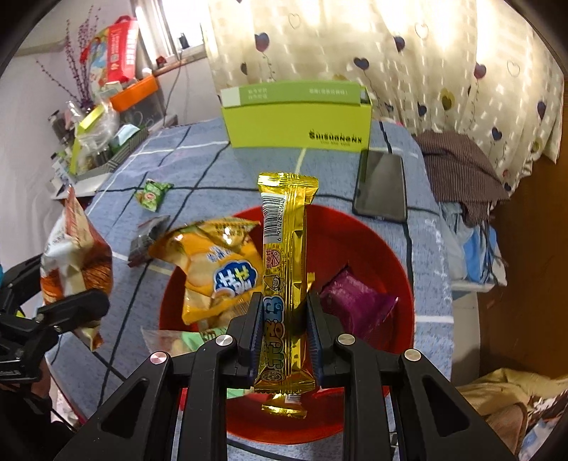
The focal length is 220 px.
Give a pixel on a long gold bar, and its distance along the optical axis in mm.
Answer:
(285, 269), 109 mm

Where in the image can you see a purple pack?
(355,301)

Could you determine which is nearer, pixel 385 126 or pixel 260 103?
pixel 260 103

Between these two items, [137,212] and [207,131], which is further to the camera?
[207,131]

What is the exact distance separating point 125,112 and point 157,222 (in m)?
0.656

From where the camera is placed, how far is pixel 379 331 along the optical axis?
0.578 feet

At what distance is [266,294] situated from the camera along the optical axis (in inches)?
4.20

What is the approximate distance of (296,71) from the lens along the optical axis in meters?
0.482

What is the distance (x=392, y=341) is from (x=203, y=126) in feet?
2.045

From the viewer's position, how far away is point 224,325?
158 mm

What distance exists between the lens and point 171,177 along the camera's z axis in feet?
1.270

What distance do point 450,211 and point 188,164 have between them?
613 millimetres

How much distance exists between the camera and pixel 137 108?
23.27 inches

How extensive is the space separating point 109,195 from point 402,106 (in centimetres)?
86.7

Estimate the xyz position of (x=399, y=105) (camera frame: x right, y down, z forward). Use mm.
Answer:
(363, -423, 514)

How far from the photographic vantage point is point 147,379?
51 mm

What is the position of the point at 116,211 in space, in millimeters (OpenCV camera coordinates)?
(-349, -63, 358)

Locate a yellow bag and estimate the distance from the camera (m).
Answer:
(212, 269), 0.163 m

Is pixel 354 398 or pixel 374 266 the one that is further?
pixel 374 266

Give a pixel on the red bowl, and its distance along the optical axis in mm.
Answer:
(383, 255), 186 mm

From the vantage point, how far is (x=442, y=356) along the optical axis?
15.2 centimetres
